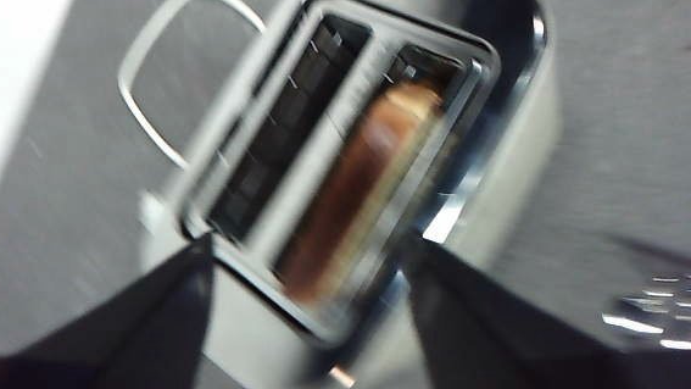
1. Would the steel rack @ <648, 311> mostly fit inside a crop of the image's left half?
No
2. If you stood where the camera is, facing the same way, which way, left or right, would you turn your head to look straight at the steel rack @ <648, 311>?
Right
